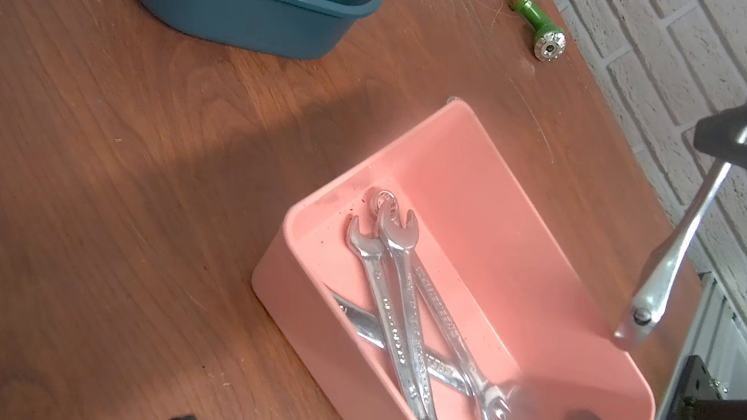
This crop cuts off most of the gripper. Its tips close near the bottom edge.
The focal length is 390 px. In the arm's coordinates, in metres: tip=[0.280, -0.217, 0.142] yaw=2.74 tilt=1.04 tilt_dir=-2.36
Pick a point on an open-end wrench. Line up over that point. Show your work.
Open-end wrench: pixel (367, 248)
Where the gripper would land: (247, 409)
Gap right in the image ~ 0.065 m
Gap up in the image ~ 0.091 m
Image right, in the arm's axes = (cos(yaw), sin(yaw)) = (cos(2.74), sin(2.74)) = (-0.920, 0.391)
Image up, in the arm's axes = (-sin(yaw), cos(yaw)) = (-0.391, -0.920)
Move = gap right * image right + gap up * image up = 0.065 * (-0.920, 0.391) + 0.091 * (-0.391, -0.920) = (-0.095, -0.058) m
Target = tip + move = (0.280, -0.217) + (-0.095, -0.058) = (0.185, -0.275) m
Length of the move = sqrt((-0.095)**2 + (-0.058)**2) = 0.111 m
Lined up before the move (within 0.02 m)? 0.111 >= 0.02, so no
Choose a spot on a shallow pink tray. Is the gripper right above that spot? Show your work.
Shallow pink tray: pixel (532, 324)
Where the gripper would land: (247, 409)
Gap right in the image ~ 0.193 m
Gap up in the image ~ 0.050 m
Image right, in the arm's axes = (cos(yaw), sin(yaw)) = (cos(2.74), sin(2.74)) = (-0.920, 0.391)
Image up, in the arm's axes = (-sin(yaw), cos(yaw)) = (-0.391, -0.920)
Move = gap right * image right + gap up * image up = 0.193 * (-0.920, 0.391) + 0.050 * (-0.391, -0.920) = (-0.197, 0.029) m
Target = tip + move = (0.280, -0.217) + (-0.197, 0.029) = (0.083, -0.188) m
Length of the move = sqrt((-0.197)**2 + 0.029**2) = 0.199 m
Lined up (within 0.02 m)? 0.199 >= 0.02, so no
